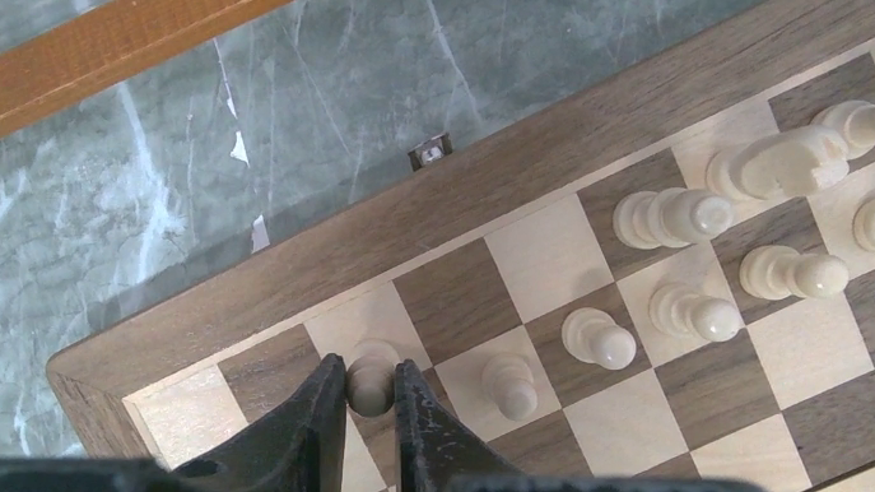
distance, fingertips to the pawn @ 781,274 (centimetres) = 11.7
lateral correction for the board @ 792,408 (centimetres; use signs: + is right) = +13.1
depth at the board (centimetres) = 17.1
